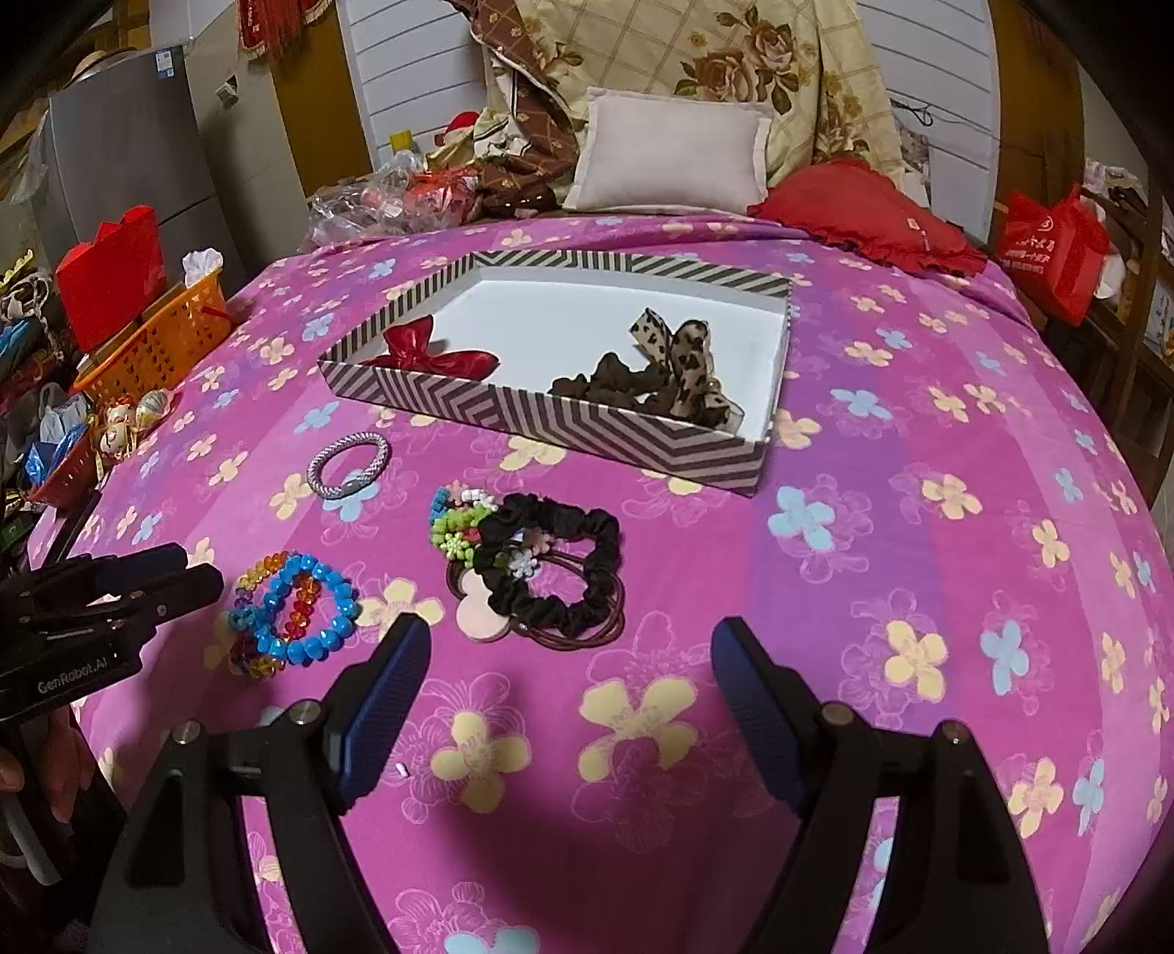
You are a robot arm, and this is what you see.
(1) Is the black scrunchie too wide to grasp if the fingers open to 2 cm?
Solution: yep
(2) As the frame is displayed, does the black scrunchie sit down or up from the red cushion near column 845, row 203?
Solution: down
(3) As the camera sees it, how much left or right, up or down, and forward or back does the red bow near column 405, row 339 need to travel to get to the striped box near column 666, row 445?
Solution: 17.6 cm right, 10.2 cm down and 11.2 cm back
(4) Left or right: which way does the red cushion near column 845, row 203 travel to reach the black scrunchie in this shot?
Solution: left
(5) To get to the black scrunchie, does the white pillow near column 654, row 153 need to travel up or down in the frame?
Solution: down
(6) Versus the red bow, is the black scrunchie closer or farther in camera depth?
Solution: closer
